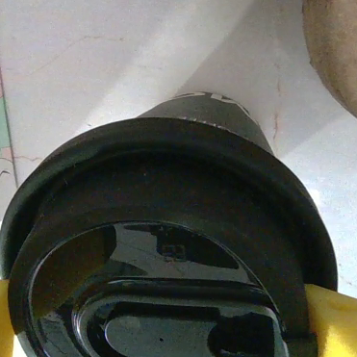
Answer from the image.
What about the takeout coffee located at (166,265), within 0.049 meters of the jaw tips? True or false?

True

